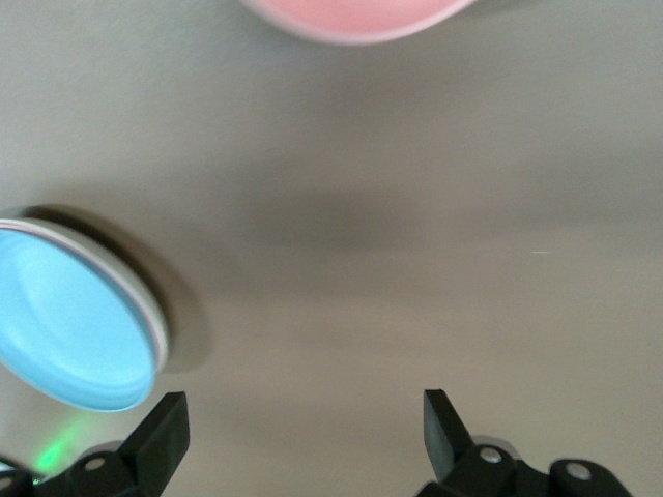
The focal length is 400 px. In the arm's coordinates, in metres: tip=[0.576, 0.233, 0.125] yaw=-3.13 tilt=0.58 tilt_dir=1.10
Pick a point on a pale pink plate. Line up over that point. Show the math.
Pale pink plate: pixel (333, 21)
Where the gripper would land: (372, 230)
Error right in the image ≈ -0.017 m
Error up in the image ≈ 0.124 m
Image right, in the arm's axes = (cos(yaw), sin(yaw)) = (cos(-3.13), sin(-3.13)) = (-1.000, -0.012)
Image up, in the arm's axes = (-sin(yaw), cos(yaw)) = (0.012, -1.000)
Move = error right × image right + error up × image up = -0.017 × (-1.000, -0.012) + 0.124 × (0.012, -1.000) = (0.018, -0.124) m
Goal = tip + move = (0.576, 0.233) + (0.018, -0.124) = (0.594, 0.109) m
Distance to move = √(0.018² + (-0.124)²) = 0.125 m
Lined up to begin with (within 0.02 m)? 0.125 ≥ 0.02, so no
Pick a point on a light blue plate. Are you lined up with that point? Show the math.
Light blue plate: pixel (75, 333)
Where the gripper would land: (372, 230)
Error right in the image ≈ -0.285 m
Error up in the image ≈ -0.149 m
Image right, in the arm's axes = (cos(yaw), sin(yaw)) = (cos(-3.13), sin(-3.13)) = (-1.000, -0.012)
Image up, in the arm's axes = (-sin(yaw), cos(yaw)) = (0.012, -1.000)
Move = error right × image right + error up × image up = -0.285 × (-1.000, -0.012) + (-0.149) × (0.012, -1.000) = (0.283, 0.152) m
Goal = tip + move = (0.576, 0.233) + (0.283, 0.152) = (0.859, 0.385) m
Distance to move = √(0.283² + 0.152²) = 0.321 m
Lined up (within 0.02 m)? 0.321 ≥ 0.02, so no
